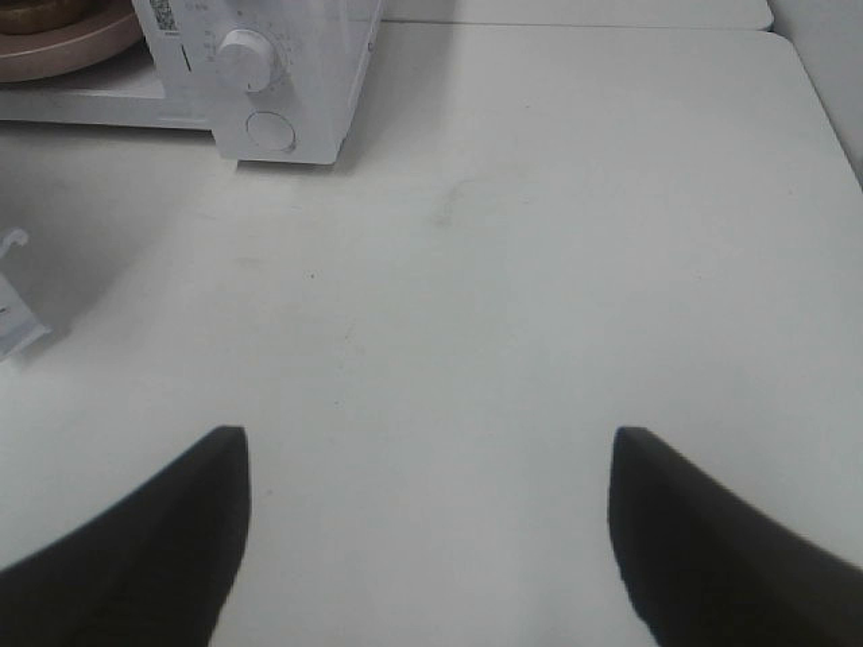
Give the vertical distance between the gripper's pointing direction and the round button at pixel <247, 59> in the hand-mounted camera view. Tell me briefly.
6.0 cm up.
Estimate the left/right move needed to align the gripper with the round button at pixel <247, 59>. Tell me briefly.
11.2 cm left, more or less.
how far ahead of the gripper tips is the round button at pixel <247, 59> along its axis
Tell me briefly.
36.5 cm or so.
